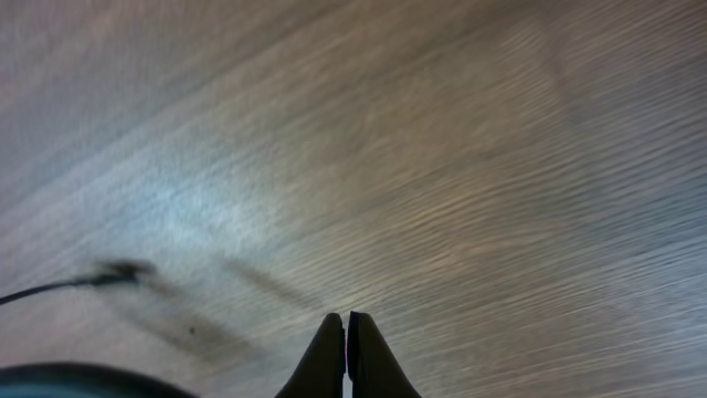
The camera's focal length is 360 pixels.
### Give an estimate of the distance between pixel [130, 365] and pixel [185, 196].
1. 8in 2. 12in 3. 5in 4. 18in
3.

### Can you tell how far pixel [504, 122] is from the camera?
1. 7in 2. 5in
1.

### Between pixel [130, 365] and pixel [379, 362], what's closest to the camera?
1. pixel [130, 365] 2. pixel [379, 362]
2.

### Pixel [472, 181] further away than pixel [185, 196]?
1. Yes 2. No
2.

### Determine whether pixel [642, 224] is positioned at a distance of less than 5in from the camera.
1. Yes 2. No
2.

### Depth of pixel [363, 132] from the viewer?
1. 7in 2. 5in 3. 2in 4. 3in
1.

### In the actual world, pixel [363, 132] is how far from pixel [504, 122] in inches? Roughly is fine.
3in.

